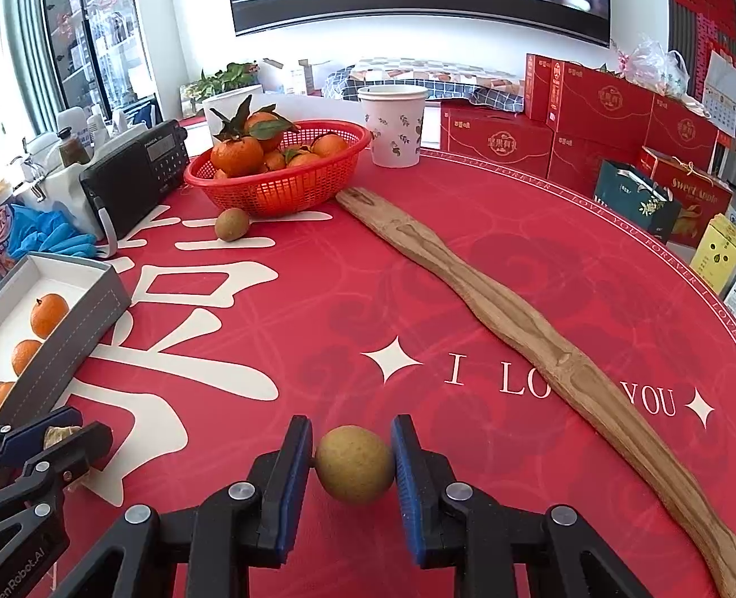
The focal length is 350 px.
[request] Estimate the real-world distance between the spot at pixel (433, 79) and the paper cup at (393, 125). Tell me briefly. Write 'None' for anything that's not in the picture.
[reply] The distance is about 118.8 cm.
[request] Give the depth of the round tan fruit at (355, 472) relative to the camera. Tell me briefly. Write 'None' for anything that's not in the picture.
[reply] I'd say 9.4 cm.
[request] Where in the image can you see the long wooden stick? Write 'None' for anything that's not in the picture.
[reply] (546, 362)
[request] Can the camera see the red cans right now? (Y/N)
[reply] N
